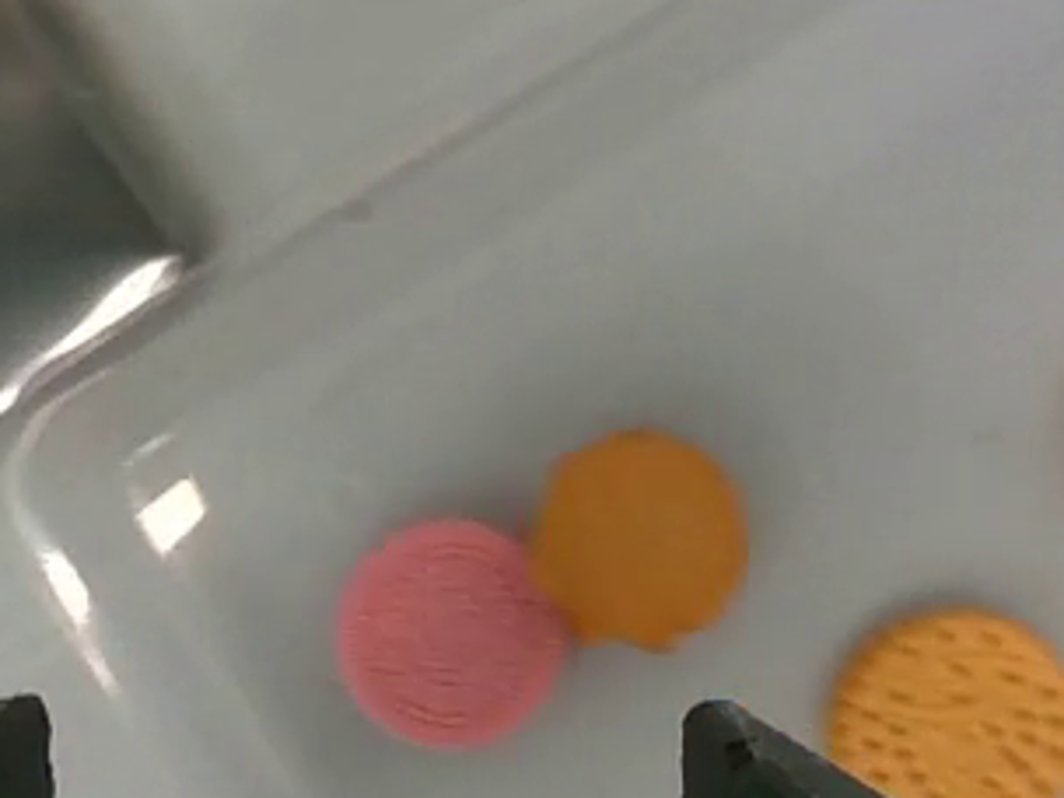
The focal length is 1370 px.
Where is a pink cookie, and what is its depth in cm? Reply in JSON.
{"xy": [446, 635], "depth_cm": 26.6}
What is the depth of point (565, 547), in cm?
25.8
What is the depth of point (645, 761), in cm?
27.5
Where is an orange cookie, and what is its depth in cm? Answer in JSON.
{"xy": [960, 719], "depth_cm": 26.2}
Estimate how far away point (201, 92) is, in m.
0.270
